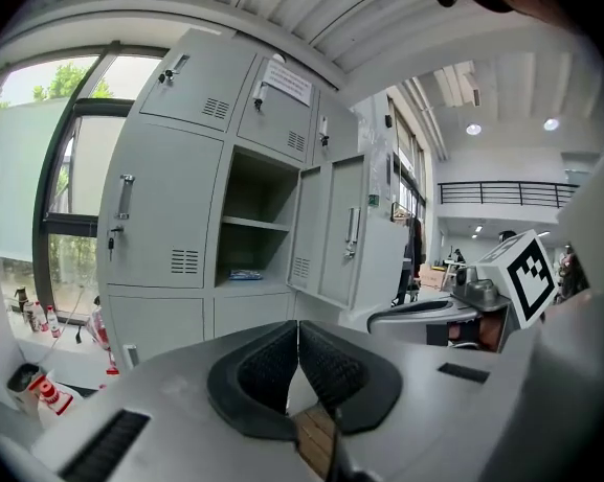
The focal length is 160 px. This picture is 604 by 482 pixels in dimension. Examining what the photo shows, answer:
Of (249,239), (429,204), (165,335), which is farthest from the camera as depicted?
(429,204)

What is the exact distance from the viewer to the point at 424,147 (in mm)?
4357

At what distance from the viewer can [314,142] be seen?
573 millimetres

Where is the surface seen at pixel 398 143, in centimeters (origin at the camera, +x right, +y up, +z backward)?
(219.6, 220.6, -298.6)

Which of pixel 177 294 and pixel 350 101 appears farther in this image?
pixel 350 101

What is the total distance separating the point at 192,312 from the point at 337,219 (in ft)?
1.584

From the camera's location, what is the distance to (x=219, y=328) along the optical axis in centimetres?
40.2

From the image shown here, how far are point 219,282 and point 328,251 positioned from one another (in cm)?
34.6

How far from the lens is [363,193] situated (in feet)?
1.249

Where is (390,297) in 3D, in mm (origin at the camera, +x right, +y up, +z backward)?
(588, -369, -939)

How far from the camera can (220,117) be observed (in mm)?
357

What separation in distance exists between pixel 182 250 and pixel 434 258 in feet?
20.605

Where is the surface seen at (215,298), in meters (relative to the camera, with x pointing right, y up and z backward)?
(-0.244, -0.163, -0.395)

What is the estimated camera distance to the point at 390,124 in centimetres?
192.8

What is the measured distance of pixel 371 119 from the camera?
164.5cm

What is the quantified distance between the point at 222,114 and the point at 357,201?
1.512 feet

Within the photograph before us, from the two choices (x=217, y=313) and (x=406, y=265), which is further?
(x=406, y=265)

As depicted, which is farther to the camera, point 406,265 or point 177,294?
point 406,265

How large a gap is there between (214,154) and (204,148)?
29 mm

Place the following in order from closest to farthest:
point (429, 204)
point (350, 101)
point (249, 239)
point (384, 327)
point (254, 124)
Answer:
point (384, 327) → point (254, 124) → point (249, 239) → point (350, 101) → point (429, 204)

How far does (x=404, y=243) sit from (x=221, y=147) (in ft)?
3.693

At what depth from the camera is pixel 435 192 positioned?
175.35 inches

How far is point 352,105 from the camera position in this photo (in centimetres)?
138.6
